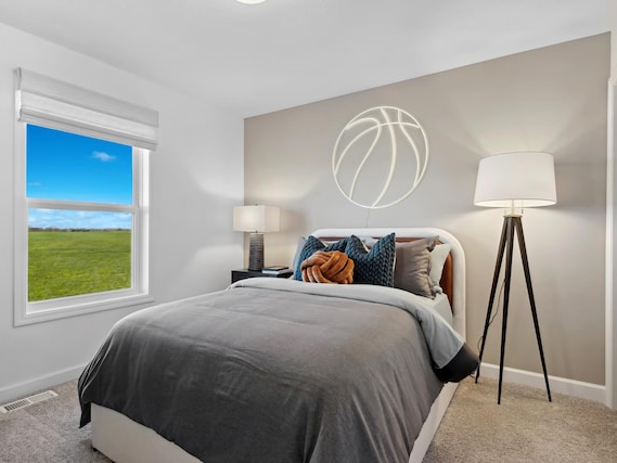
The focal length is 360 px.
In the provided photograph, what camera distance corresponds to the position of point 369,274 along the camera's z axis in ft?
7.91

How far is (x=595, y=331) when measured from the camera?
2417 millimetres

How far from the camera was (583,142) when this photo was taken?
2.45 metres

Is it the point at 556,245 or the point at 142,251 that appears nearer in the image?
the point at 556,245

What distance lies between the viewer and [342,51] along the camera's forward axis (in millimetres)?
2667

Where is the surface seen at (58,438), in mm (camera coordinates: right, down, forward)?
(-1328, 1098, 1924)

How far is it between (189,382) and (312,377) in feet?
1.77

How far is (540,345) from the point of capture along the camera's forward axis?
2.32m

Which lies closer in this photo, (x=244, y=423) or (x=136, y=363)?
(x=244, y=423)

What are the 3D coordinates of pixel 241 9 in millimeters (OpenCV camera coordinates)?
(-405, -1339, 2181)

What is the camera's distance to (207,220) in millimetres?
3767

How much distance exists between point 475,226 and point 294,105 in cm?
216

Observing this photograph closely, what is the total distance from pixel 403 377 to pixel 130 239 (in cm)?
274

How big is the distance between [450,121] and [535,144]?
0.64 meters

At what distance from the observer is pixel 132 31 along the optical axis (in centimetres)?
242

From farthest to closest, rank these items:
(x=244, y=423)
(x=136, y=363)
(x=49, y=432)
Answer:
(x=49, y=432), (x=136, y=363), (x=244, y=423)

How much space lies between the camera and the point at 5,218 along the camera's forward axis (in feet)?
7.81

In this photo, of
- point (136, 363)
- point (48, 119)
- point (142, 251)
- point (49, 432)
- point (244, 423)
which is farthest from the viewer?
point (142, 251)

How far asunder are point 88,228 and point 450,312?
2936mm

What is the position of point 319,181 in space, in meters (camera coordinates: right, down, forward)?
(0.11, -0.50, 3.62)

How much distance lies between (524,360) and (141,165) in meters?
3.51

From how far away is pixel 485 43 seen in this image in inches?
99.9

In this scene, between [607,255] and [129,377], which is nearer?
[129,377]
